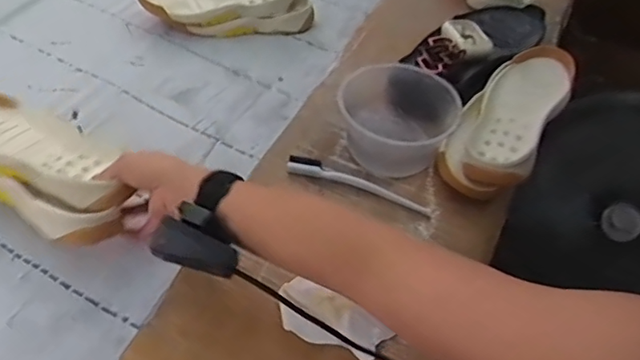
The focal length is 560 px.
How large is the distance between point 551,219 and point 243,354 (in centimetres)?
90.6

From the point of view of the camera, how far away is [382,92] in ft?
2.254

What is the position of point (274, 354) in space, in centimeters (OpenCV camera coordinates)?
(-4.1, 15.6, 50.4)

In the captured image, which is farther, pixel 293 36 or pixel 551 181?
pixel 551 181

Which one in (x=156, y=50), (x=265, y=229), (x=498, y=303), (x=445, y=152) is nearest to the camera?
(x=498, y=303)

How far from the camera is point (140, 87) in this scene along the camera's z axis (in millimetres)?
776

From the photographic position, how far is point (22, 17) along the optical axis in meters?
0.846

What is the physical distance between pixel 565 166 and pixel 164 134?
2.520 feet

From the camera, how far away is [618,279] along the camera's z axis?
1254 mm

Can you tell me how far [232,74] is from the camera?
0.821 meters

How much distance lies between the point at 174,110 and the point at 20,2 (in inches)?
13.85

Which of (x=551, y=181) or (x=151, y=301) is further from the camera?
(x=551, y=181)

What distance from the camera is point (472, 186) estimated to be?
630 millimetres

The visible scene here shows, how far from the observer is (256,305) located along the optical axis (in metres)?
0.528

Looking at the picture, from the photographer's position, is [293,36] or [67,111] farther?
[293,36]

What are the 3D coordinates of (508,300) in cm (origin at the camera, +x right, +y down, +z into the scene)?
(11.9, 7.6, 35.6)

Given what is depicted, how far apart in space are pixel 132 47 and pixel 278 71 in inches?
8.70

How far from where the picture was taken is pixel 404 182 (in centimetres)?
64.7

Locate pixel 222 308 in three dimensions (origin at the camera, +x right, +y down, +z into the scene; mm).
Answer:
(-92, 120, 530)

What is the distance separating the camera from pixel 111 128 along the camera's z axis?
72.4 centimetres

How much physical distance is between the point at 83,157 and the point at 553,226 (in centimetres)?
98.8

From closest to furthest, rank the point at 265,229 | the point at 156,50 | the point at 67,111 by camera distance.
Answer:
the point at 265,229 < the point at 67,111 < the point at 156,50

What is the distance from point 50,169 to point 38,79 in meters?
0.252
